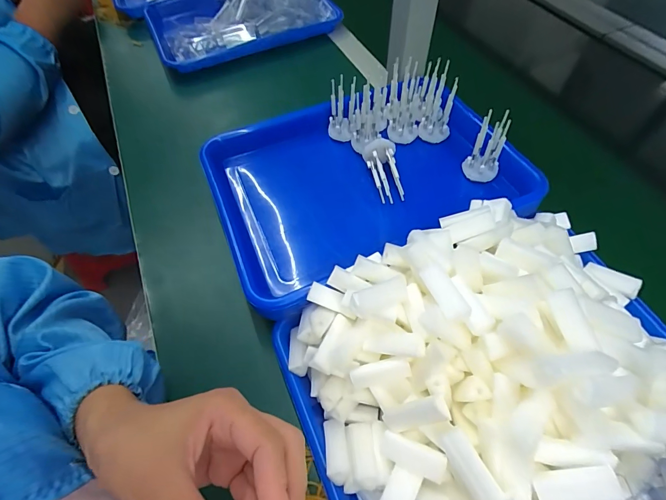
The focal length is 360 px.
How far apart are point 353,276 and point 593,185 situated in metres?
1.403

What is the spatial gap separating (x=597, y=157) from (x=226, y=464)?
1.524 meters

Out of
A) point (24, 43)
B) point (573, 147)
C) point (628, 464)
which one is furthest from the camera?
point (573, 147)

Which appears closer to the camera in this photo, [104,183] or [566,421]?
[566,421]

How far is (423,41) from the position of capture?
1.591 ft

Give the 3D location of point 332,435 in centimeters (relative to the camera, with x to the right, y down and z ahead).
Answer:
(-0.1, 15.0, 28.9)

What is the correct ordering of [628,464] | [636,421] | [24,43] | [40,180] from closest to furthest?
[636,421]
[628,464]
[24,43]
[40,180]

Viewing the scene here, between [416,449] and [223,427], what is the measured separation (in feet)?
0.458

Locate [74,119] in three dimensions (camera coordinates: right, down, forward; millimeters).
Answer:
(-551, -279, 765)

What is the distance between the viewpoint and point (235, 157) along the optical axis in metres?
0.452

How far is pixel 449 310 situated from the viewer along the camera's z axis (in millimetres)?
255

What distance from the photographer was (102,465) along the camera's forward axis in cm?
19.2

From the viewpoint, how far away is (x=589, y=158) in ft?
4.186

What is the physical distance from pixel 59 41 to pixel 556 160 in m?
1.497

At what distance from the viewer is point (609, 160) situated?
4.168 feet

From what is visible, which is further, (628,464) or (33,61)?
(33,61)

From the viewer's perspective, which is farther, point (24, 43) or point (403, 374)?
point (24, 43)

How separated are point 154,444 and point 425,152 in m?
0.416

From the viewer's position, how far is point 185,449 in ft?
0.622

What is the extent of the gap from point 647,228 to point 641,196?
0.115 meters

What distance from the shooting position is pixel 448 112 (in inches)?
17.25

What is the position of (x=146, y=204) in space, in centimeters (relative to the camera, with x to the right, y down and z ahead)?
(-42.7, -10.4, 82.0)

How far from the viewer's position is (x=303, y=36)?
2.229ft
